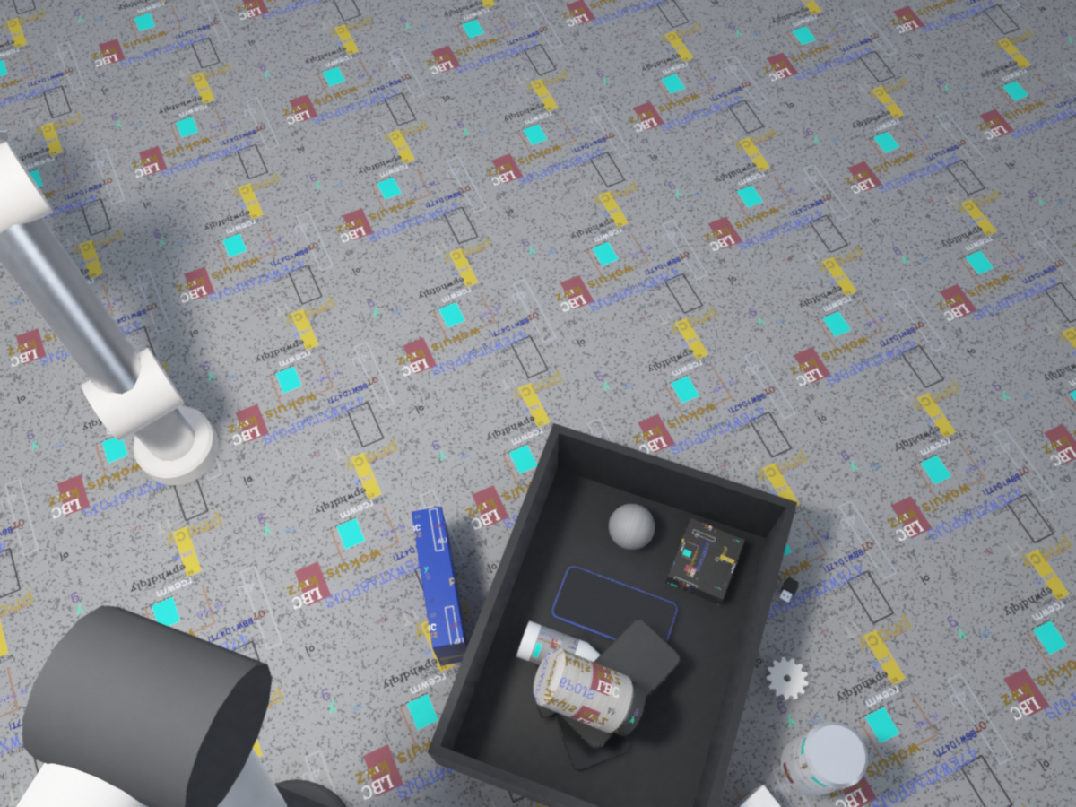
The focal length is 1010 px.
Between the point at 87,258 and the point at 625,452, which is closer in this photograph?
the point at 625,452

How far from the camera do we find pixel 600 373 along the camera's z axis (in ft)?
4.508

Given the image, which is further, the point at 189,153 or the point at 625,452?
the point at 189,153

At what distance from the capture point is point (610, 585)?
4.057 ft

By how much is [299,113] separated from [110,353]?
24.35 inches

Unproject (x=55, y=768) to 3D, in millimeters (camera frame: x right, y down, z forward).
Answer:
(-297, 225, 620)

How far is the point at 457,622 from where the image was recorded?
1124 millimetres

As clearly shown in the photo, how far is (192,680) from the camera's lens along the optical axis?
609 millimetres

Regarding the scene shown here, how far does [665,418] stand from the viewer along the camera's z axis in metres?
1.345

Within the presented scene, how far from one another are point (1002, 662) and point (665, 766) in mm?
428

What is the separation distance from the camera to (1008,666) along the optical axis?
3.956ft

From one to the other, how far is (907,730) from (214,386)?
0.978m

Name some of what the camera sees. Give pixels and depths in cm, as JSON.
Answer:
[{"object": "jar", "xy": [589, 692], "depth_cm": 105.8}, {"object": "gear", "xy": [792, 676], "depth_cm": 118.9}]

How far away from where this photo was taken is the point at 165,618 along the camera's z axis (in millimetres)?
1231

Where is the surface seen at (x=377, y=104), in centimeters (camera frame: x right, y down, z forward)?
(-25.1, -46.8, 157.5)

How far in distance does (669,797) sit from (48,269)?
2.884 ft

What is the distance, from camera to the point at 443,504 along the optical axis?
129.4 cm

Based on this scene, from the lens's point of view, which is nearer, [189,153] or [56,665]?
[56,665]
